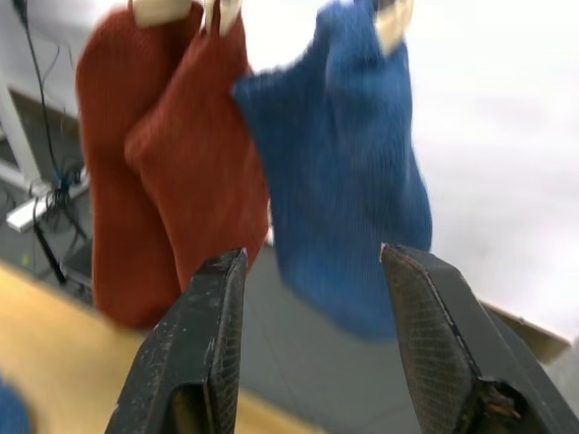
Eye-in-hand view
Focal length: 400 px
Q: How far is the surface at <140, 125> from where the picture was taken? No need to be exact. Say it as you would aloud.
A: sixteen centimetres
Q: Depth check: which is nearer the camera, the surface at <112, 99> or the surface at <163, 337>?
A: the surface at <163, 337>
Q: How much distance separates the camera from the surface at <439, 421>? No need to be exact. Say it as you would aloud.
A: seven centimetres
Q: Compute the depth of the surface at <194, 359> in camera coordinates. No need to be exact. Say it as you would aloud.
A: six centimetres
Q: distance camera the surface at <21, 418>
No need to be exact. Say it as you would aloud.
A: nineteen centimetres
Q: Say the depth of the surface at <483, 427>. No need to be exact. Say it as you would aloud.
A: six centimetres
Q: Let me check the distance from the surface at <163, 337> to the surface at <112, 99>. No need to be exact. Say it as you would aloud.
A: twelve centimetres
